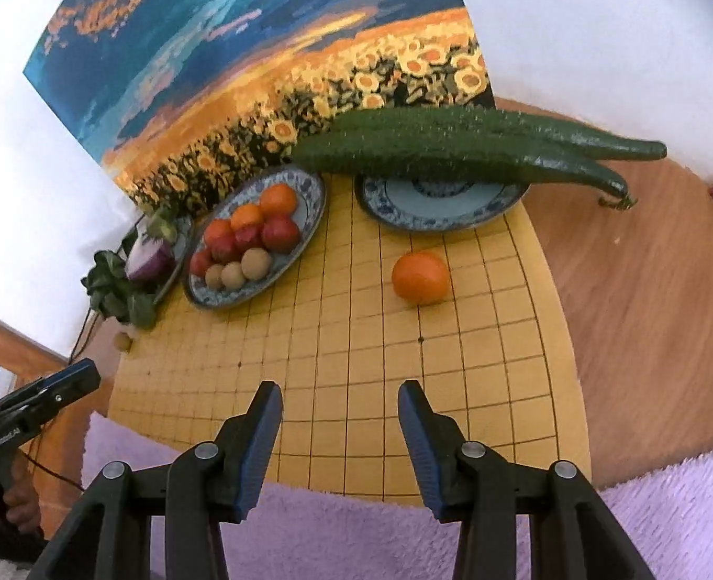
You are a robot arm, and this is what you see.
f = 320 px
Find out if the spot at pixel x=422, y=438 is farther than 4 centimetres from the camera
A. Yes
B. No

A

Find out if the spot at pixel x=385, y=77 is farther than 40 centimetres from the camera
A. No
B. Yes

A

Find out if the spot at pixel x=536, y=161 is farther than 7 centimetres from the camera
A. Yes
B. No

A

